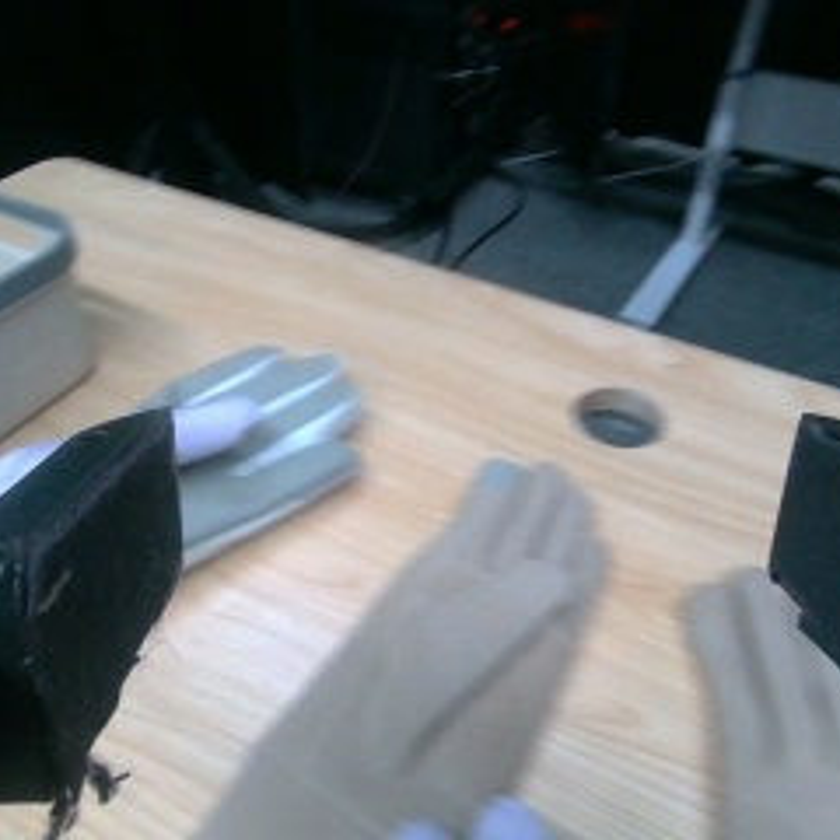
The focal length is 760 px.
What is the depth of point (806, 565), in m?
0.09
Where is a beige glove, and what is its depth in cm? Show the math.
Position in the image: (404, 736)
Opposite edges: (354, 632), (519, 767)
Apparent span = √((519 - 354)² + (767 - 632)²) = 213 px
Real span ≈ 8.5 cm
Depth = focal length × real span / apparent span = 760 × 8.5 / 213 = 30.3 cm
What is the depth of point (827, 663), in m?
0.29
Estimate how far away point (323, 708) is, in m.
0.30
